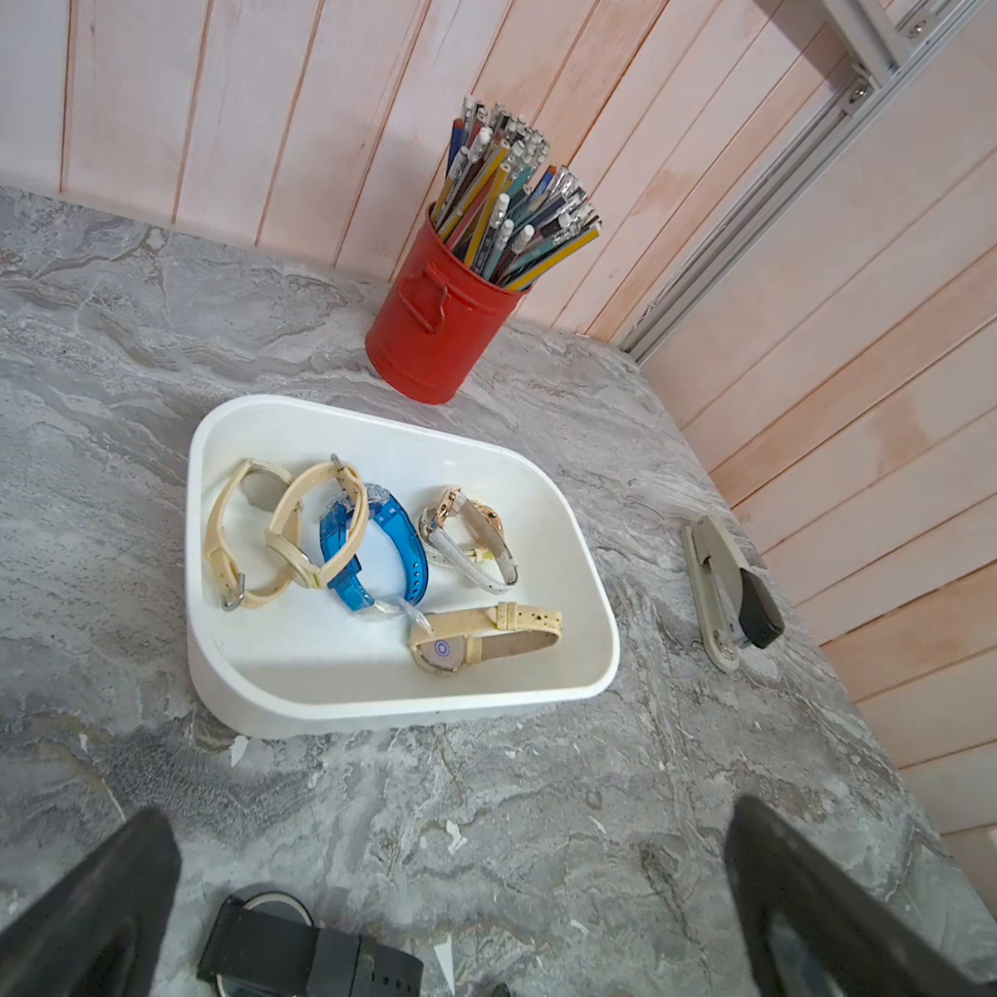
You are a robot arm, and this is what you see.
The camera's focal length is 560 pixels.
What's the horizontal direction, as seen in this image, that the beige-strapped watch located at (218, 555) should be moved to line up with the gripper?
Right

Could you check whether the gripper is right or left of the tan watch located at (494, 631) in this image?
Left

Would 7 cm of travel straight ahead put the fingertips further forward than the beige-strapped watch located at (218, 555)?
No

